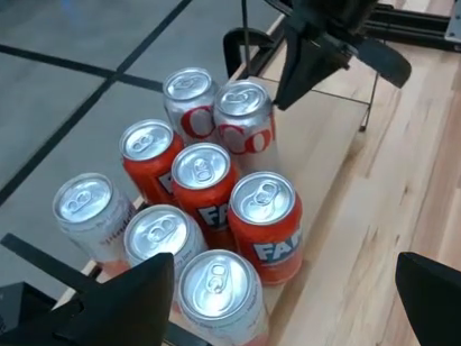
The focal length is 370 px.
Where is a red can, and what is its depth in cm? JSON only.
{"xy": [150, 145], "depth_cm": 36.0}
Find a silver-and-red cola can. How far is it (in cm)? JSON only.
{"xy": [93, 208], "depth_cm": 32.3}
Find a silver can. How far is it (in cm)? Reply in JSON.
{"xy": [242, 102], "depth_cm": 37.2}
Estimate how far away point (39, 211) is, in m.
1.613
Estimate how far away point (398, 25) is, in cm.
66.2
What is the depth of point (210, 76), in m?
0.407
